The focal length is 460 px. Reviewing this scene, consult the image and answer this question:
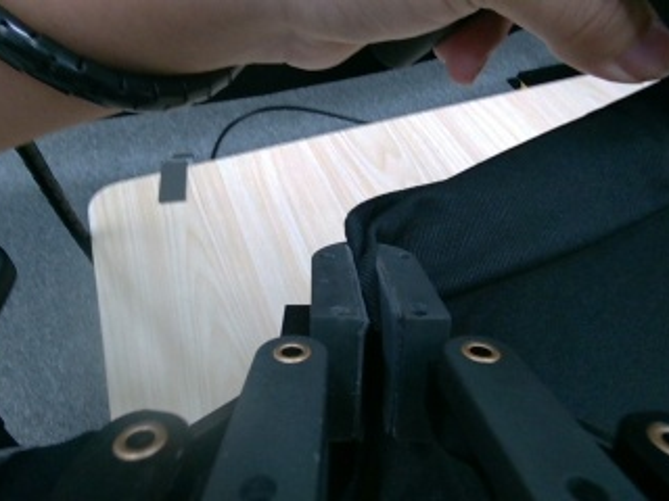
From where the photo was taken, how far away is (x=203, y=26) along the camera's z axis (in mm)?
119

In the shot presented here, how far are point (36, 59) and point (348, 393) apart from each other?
0.114m

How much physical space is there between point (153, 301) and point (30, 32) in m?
0.212

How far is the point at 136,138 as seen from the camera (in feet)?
4.417

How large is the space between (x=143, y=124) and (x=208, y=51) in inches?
55.86

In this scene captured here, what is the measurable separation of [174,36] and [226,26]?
14 mm

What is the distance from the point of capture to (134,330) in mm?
285

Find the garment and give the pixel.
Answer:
(555, 209)

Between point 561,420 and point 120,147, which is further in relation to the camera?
point 120,147

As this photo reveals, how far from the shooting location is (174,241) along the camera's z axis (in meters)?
0.331

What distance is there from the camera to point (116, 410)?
0.255 meters

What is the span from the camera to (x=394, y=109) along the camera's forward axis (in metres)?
1.391

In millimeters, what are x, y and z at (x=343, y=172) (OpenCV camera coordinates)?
(8, -66, 383)

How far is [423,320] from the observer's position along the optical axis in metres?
0.078

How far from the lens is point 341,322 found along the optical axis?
0.265 feet

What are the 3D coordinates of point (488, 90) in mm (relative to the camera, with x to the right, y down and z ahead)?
(499, -521, 1492)

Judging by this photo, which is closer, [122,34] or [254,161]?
[122,34]

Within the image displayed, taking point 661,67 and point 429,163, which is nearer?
point 661,67
